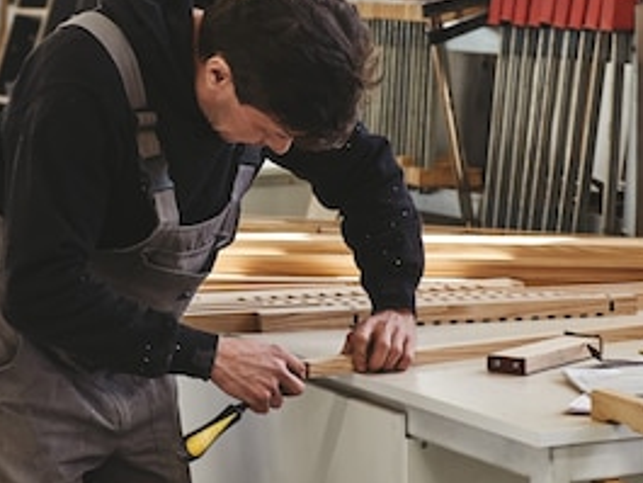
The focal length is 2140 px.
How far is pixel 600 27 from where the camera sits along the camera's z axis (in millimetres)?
4199

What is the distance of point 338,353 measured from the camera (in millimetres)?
3415

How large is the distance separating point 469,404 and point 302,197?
256cm

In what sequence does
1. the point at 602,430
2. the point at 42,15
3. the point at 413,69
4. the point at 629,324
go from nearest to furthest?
the point at 602,430, the point at 629,324, the point at 413,69, the point at 42,15

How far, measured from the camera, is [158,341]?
305 centimetres

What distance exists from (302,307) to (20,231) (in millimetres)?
841

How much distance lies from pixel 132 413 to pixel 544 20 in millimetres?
1459

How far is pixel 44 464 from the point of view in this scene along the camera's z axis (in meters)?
3.20

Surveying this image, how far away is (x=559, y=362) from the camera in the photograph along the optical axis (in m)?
3.35

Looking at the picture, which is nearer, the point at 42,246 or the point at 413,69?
the point at 42,246

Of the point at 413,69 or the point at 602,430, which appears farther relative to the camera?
the point at 413,69

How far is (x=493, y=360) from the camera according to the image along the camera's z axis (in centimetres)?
331

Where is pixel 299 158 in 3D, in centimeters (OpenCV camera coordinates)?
(-4, -13, 348)

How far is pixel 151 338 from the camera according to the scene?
3.04 metres

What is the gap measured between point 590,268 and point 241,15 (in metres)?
1.31

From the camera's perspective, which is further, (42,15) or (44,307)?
(42,15)

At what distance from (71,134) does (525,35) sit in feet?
5.52

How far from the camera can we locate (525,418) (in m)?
2.97

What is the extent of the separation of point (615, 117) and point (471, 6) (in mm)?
504

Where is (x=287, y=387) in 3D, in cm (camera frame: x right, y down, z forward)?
(-5, 22, 321)

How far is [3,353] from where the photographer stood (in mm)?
3188

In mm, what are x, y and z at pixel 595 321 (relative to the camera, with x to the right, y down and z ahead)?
(471, 137, 3736)

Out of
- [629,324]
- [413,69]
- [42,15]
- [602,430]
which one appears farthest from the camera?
[42,15]
